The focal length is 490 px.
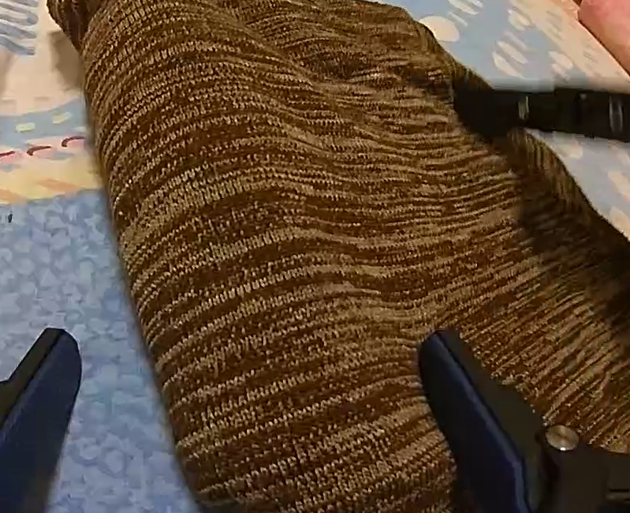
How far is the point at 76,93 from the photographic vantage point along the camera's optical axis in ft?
0.528

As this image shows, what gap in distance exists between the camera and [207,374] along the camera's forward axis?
0.089m

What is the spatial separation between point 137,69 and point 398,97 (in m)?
0.095

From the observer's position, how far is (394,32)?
20.2cm

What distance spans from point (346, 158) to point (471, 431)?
78 millimetres

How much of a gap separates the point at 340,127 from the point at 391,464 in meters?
0.092

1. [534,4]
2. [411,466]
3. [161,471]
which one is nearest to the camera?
[411,466]

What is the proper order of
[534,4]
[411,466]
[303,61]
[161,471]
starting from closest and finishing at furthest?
[411,466] < [161,471] < [303,61] < [534,4]

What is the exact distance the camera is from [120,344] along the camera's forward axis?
11.9cm

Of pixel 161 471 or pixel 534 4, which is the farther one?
pixel 534 4

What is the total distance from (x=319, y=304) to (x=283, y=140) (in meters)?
0.042

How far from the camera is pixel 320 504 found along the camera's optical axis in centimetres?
7.8

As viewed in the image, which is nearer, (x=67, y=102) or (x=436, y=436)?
(x=436, y=436)

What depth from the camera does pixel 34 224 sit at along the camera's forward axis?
0.414 ft

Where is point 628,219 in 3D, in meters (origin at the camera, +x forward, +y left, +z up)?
(0.274, -0.210, 0.018)

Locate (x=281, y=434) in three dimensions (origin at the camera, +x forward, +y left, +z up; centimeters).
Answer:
(8.3, 0.5, -3.2)

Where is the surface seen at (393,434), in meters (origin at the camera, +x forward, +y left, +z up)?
(0.087, -0.015, -0.034)

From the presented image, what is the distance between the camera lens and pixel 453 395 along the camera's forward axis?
9.5cm

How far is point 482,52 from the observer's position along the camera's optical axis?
13.17 inches

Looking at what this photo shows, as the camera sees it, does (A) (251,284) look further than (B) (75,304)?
No

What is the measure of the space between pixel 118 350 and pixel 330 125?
3.34 inches

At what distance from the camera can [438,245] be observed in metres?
0.138

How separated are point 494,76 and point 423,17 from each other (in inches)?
2.85
